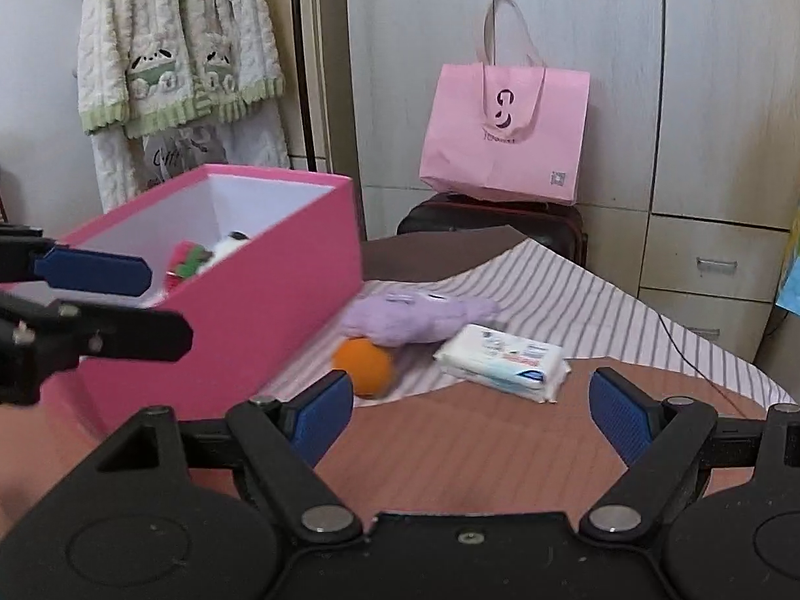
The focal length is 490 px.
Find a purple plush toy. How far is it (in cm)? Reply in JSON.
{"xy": [399, 318], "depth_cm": 33.1}
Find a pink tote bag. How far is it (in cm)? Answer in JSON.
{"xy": [504, 131], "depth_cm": 91.5}
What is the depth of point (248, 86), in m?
1.11
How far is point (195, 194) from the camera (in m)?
0.47
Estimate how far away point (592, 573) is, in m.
0.05
